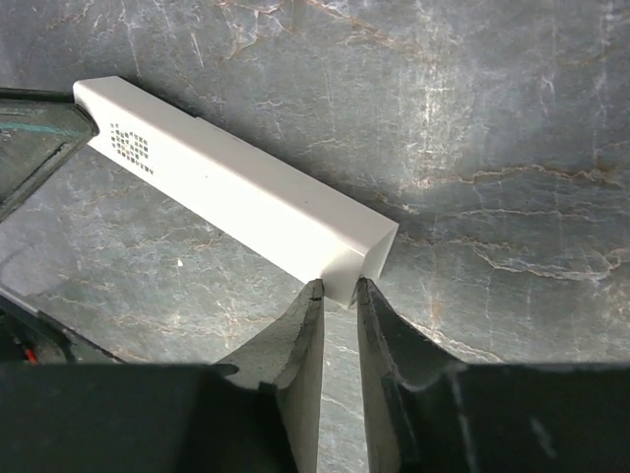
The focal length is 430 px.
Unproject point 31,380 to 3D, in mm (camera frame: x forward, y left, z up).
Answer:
(35, 22, -11)

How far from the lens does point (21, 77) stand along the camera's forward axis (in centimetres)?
26.2

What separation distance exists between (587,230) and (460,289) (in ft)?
0.152

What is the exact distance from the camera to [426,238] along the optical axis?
0.148m

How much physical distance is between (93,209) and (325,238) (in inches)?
7.86

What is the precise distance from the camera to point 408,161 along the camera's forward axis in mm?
140

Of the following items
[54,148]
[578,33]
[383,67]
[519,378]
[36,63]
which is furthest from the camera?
[36,63]

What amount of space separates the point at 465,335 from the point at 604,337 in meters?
0.045

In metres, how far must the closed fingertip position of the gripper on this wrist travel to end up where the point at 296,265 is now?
0.018

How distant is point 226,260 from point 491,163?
0.140 m

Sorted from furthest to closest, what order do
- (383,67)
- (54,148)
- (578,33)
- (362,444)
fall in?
1. (362,444)
2. (54,148)
3. (383,67)
4. (578,33)

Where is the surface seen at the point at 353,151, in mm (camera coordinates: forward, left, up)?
(151, -14, 30)

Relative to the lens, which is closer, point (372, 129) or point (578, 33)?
point (578, 33)

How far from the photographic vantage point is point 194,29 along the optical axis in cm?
17.1

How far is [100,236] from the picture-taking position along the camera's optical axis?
0.288m

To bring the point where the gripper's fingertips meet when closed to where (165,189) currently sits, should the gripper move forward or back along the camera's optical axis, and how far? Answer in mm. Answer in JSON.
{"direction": "forward", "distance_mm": 34}

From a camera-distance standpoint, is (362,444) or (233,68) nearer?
(233,68)

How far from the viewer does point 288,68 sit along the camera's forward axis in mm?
152

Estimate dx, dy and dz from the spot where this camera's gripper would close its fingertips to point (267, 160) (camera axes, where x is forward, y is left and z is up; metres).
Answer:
(0.018, 0.027, 0.047)

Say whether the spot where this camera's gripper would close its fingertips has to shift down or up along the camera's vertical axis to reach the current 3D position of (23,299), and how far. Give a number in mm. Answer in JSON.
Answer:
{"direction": "down", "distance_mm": 44}

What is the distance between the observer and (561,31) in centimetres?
10.2

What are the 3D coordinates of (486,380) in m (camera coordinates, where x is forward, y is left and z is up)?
(0.032, -0.013, -0.011)

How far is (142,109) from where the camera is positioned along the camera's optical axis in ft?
0.589

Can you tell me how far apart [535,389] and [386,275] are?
13.4 centimetres

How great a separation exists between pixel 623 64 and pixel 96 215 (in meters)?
0.282

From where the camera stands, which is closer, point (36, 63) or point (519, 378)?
point (519, 378)

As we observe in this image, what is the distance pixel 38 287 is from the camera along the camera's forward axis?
0.398m
